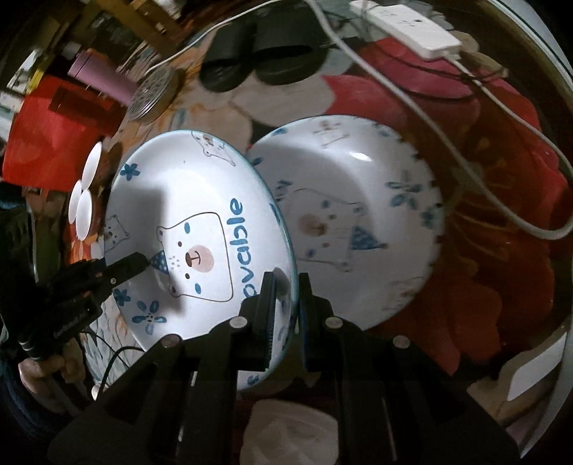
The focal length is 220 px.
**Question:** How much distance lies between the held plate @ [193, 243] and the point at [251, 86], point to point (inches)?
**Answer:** 9.5 in

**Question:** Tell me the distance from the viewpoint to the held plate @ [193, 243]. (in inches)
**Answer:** 6.1 in

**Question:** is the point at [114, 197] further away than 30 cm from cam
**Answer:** no

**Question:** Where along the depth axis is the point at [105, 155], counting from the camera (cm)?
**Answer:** 34.0 cm

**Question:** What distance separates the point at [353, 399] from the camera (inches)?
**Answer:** 1.7 in

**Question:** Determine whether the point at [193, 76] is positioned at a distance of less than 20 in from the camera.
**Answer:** yes

